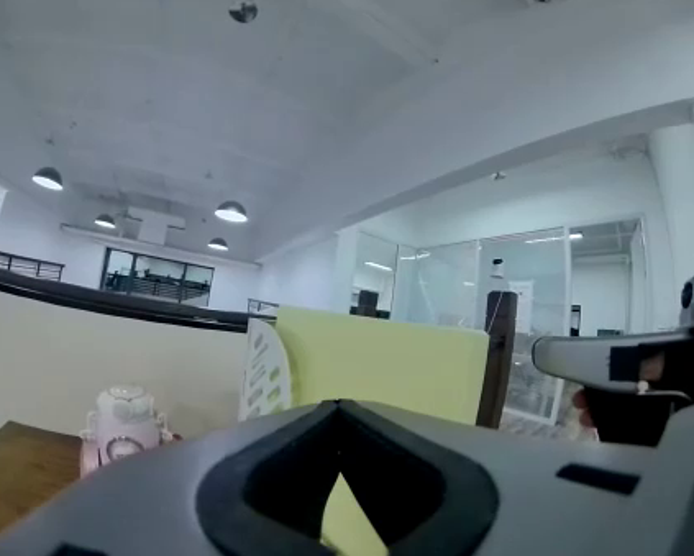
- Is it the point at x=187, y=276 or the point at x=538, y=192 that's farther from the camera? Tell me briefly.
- The point at x=187, y=276 is the farther one.
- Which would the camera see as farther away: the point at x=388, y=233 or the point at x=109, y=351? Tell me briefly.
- The point at x=388, y=233, by depth.
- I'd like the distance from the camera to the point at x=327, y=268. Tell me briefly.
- Estimated at 11.7 ft.
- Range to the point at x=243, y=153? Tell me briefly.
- 11.4 ft from the camera.
